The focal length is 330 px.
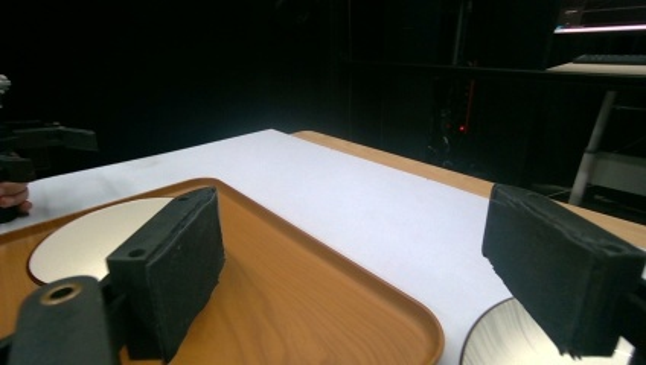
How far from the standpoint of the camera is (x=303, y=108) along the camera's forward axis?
1.461 meters

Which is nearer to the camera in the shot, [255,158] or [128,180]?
[128,180]

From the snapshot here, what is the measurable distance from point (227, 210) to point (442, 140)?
179.3cm

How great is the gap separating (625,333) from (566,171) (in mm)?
1981

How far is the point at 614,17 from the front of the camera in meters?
1.240

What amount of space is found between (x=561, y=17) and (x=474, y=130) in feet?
2.532

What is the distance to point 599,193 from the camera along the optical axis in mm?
1694

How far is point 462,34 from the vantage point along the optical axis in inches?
73.98

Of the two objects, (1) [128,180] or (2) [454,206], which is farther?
(1) [128,180]

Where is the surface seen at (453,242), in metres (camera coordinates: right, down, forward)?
(0.131, 0.060, 0.331)

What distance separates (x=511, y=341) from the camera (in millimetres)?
203

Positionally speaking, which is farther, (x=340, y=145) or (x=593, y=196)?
(x=593, y=196)

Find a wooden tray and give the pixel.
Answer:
[305, 303]

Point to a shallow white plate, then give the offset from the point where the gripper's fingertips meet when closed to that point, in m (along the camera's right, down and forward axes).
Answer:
(494, 342), offset (0.095, 0.091, 0.087)

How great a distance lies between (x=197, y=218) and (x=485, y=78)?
1.217m

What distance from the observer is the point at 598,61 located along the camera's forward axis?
1.191 metres

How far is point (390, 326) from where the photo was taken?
0.235 m

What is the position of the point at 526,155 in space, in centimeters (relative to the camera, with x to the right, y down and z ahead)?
(98.2, -12.8, 158.7)

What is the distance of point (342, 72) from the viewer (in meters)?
1.536
